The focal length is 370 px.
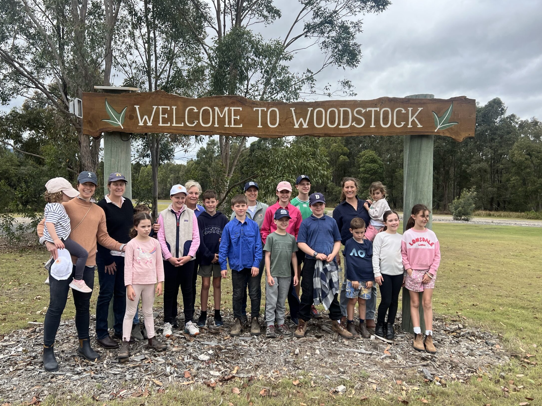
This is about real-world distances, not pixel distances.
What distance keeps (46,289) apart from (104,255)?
15.7ft

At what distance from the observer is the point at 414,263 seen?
460 centimetres

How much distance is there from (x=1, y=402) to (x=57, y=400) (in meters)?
0.50

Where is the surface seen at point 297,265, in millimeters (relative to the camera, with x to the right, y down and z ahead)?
(335, 810, 4855)

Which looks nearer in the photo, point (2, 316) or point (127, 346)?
point (127, 346)

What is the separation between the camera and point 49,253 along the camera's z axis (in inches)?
499

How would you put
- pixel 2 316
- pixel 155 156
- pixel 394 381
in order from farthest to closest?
1. pixel 155 156
2. pixel 2 316
3. pixel 394 381

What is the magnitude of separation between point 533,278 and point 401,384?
7.92 meters

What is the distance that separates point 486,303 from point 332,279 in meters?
4.27

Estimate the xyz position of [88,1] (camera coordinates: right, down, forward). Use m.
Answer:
(-7.02, -7.75, 13.68)

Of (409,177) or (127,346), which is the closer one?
(127,346)

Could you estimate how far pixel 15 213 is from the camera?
1335cm

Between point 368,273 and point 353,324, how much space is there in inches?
29.2

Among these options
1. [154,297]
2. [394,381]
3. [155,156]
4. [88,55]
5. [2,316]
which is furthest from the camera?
[155,156]

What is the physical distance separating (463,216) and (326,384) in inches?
1234

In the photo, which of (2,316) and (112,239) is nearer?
(112,239)

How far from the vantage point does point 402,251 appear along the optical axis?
4671mm

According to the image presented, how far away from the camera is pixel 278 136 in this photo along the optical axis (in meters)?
4.91

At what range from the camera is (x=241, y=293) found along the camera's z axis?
494cm

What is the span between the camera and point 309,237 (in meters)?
4.79

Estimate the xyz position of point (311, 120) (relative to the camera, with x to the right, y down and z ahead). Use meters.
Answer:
(0.54, -1.10, 4.94)

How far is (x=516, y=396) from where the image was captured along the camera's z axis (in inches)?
146

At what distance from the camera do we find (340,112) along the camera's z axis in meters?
4.92
